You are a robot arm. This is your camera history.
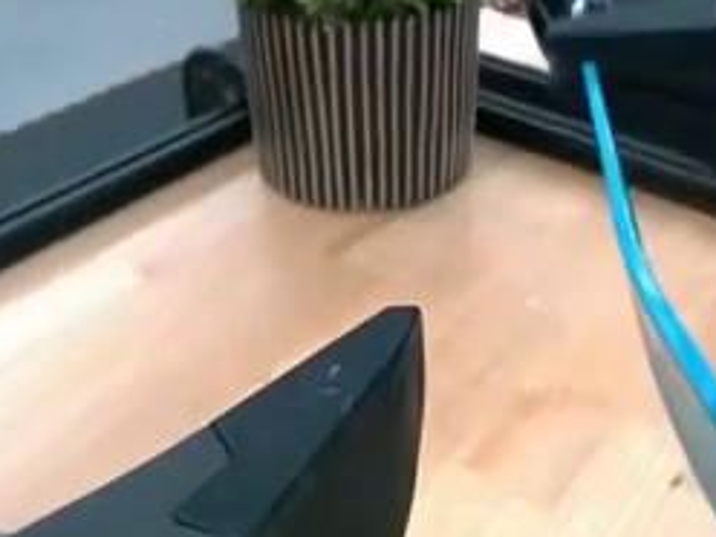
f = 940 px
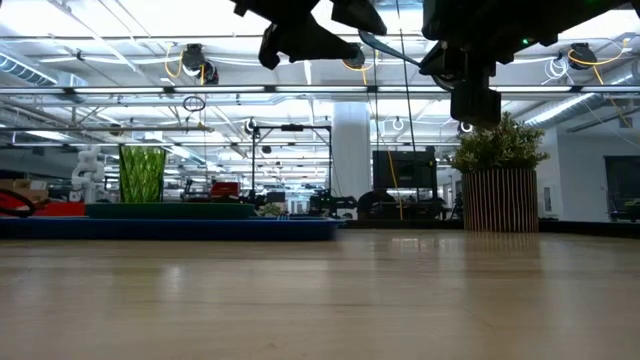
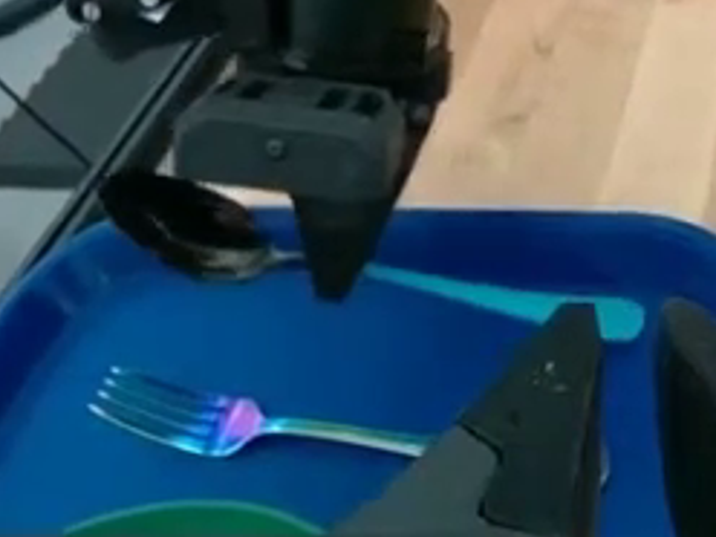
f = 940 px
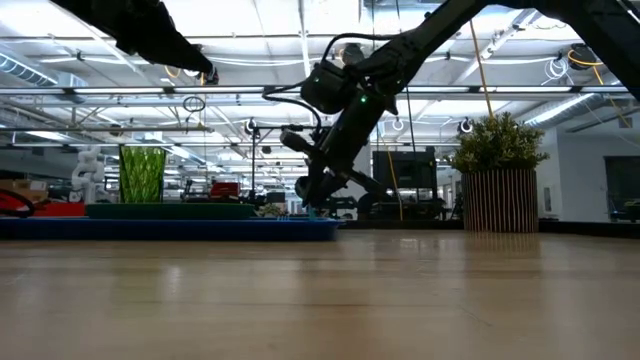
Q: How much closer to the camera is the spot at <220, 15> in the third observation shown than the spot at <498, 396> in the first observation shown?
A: 125 millimeters
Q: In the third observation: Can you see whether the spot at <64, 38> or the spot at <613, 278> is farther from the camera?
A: the spot at <64, 38>
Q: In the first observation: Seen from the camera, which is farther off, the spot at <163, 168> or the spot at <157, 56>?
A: the spot at <157, 56>
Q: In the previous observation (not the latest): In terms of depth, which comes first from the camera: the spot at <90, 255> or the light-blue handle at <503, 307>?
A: the light-blue handle at <503, 307>
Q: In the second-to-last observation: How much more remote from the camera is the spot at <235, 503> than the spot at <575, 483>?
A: about 310 millimeters
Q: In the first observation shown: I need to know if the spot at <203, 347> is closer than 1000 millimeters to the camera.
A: yes
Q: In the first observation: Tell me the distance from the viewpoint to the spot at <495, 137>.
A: about 609 millimeters
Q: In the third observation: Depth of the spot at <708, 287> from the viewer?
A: about 335 millimeters
